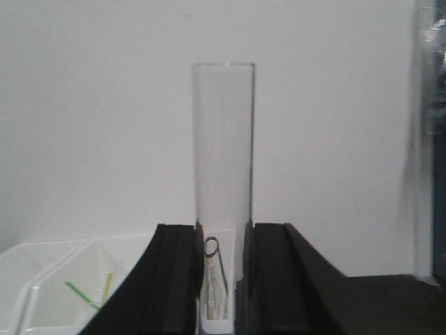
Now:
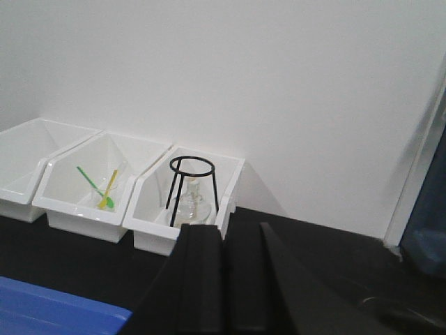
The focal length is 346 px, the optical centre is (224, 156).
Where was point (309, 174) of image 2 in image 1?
[315, 225]
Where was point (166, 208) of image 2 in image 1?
hidden
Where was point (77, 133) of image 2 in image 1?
[62, 248]
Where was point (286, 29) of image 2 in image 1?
[249, 91]
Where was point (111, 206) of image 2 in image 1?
hidden
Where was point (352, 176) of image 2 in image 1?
[359, 214]
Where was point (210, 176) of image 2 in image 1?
[217, 253]
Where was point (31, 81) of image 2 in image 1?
[6, 206]
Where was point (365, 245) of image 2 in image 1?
[399, 286]
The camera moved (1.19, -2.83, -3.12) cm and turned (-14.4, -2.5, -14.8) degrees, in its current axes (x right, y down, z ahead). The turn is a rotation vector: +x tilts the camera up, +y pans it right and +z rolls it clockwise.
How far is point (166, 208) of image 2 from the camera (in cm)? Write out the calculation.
Same point in image 1: hidden, so can't triangulate
Depth ≈ 69.3 cm
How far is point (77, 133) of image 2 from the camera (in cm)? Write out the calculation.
Same point in image 1: (62, 248)
Lens distortion: small
Corrected for the turn = (62, 248) rotated by (14.4, 2.5, 14.8) degrees = (76, 119)
Shift in y = 119 − 133 = -14 px
Pixels from centre = 119 − 156 = -37 px
Depth = (focal length × move down − pixels from centre × move ahead) / shift = (346 × (-2.83) − (-37) × (-3.12)) / (-14) = (-979.18 − 115.44) / (-14) = -1094.62 / (-14) = 78.2 cm
